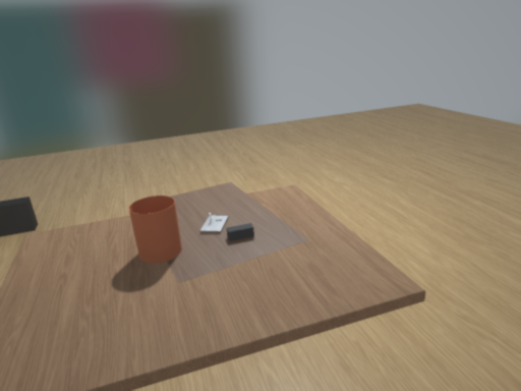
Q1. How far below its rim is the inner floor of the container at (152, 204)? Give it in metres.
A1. around 0.14 m

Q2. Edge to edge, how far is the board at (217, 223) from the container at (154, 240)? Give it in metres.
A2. around 0.07 m

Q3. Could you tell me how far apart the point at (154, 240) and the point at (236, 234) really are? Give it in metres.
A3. around 0.23 m

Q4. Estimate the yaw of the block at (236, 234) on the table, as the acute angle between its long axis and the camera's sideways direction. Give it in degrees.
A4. around 17 deg

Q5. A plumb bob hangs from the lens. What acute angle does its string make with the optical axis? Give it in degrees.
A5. around 67 deg

